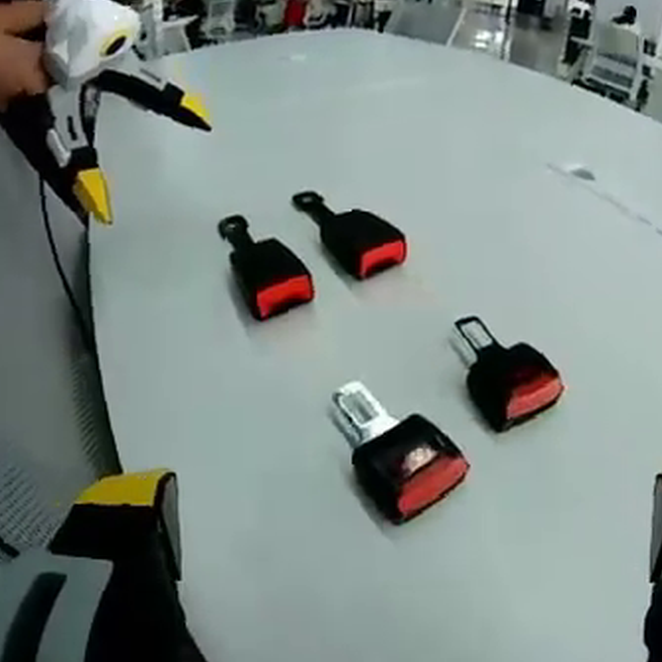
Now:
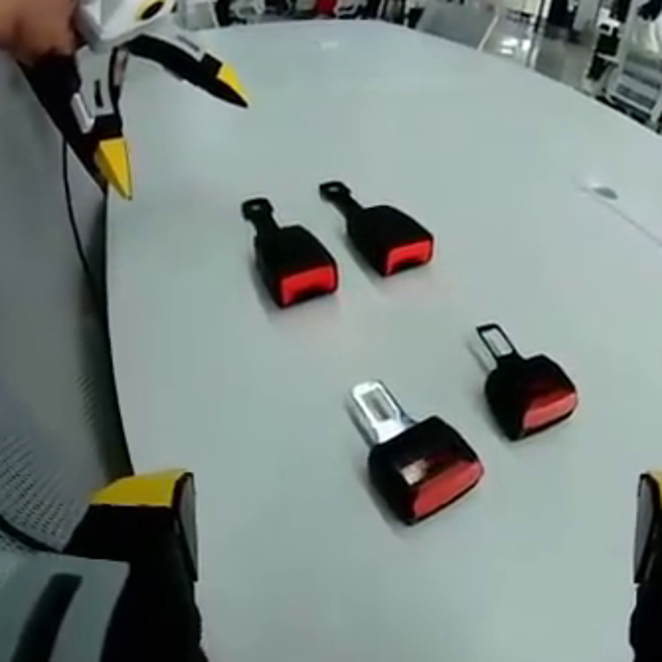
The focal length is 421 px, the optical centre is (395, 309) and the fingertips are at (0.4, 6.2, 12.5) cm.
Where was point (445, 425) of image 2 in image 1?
[426, 422]
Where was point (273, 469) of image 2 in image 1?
[259, 477]
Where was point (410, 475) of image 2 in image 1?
[394, 474]
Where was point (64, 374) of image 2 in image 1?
[56, 405]
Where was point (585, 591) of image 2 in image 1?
[586, 578]
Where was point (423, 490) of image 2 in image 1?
[409, 488]
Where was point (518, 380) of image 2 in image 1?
[500, 370]
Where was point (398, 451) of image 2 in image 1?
[380, 451]
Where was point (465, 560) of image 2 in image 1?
[455, 555]
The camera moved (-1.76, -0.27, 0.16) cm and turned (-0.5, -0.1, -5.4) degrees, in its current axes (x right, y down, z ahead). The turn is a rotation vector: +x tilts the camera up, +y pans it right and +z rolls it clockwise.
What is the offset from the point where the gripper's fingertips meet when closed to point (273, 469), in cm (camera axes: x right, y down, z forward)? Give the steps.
Match in image 1: (259, 477)
Lens distortion: too large to triangulate
Depth ≈ 22.6 cm
Right of the camera ≈ -7.1 cm
Down from the camera ≈ 9.4 cm
From the fingertips = (right, down, depth) - fingertips = (-7.1, 9.4, 22.6) - (0.4, 6.2, 12.5) = (-7.5, 3.2, 10.1) cm
Would closing now pinch that exact spot? no
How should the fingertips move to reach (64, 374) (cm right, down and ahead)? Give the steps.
Match in image 1: (56, 405)
Lens distortion: too large to triangulate
Depth ≈ 22.9 cm
Right of the camera ≈ -23.7 cm
Down from the camera ≈ 4.7 cm
From the fingertips = (right, down, depth) - fingertips = (-23.7, 4.7, 22.9) - (0.4, 6.2, 12.5) = (-24.1, -1.5, 10.4) cm
Would closing now pinch that exact spot? no
